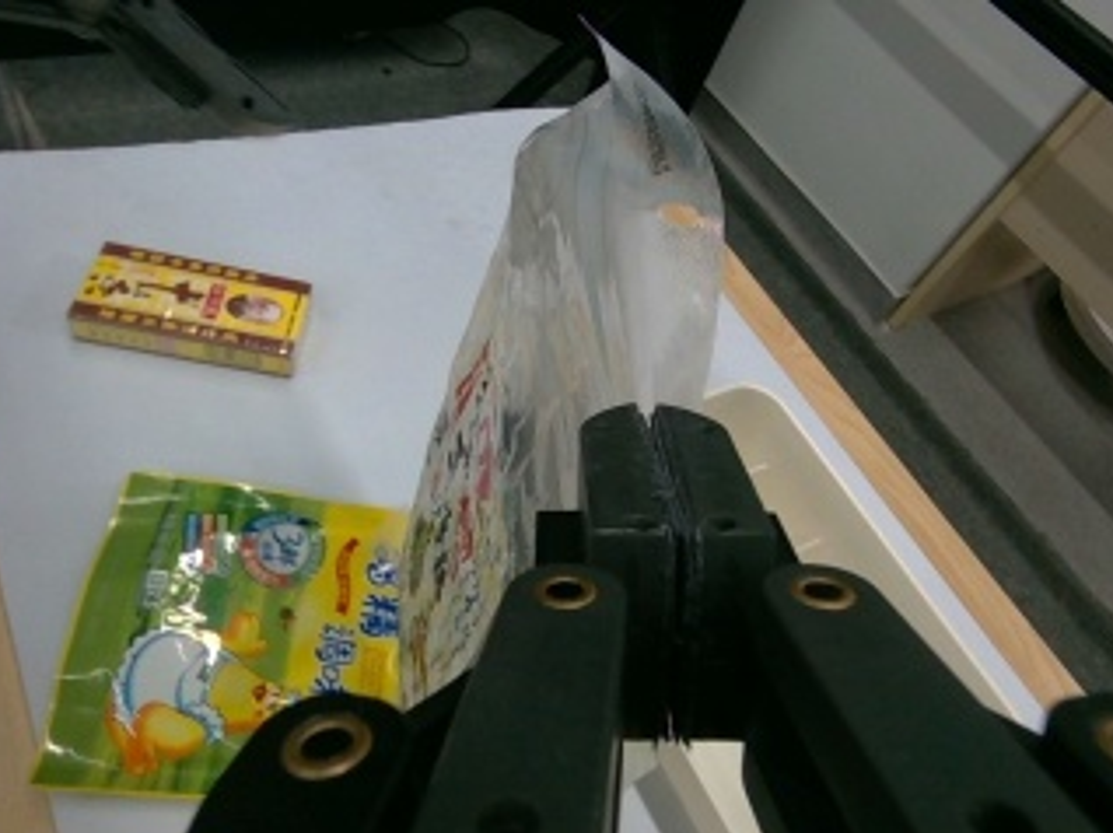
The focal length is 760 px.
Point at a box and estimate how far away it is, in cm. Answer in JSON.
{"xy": [166, 306], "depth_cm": 43.4}
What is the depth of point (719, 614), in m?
0.079
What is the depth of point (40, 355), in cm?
42.1
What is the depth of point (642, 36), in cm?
152.3
